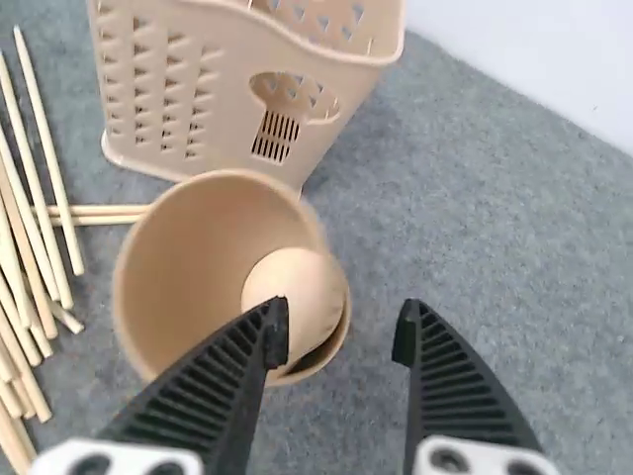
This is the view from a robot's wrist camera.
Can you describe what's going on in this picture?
A gripper with dark ridged jaws reaches over a grey speckled surface towards a beige cup-like container with a pale rounded object in its opening. A beige basket with small holes stands behind it, and a number of thin wooden sticks lie on the left.
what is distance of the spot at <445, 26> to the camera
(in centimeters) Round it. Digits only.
47
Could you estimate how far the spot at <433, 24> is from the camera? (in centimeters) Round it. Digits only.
48
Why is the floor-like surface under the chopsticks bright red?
It isn't red; it's grey.
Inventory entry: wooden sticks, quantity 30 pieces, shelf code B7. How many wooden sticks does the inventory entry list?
30 pieces
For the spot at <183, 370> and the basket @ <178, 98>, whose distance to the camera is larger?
basket @ <178, 98>
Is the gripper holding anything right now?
It doesn't appear to be; its jaws are open.
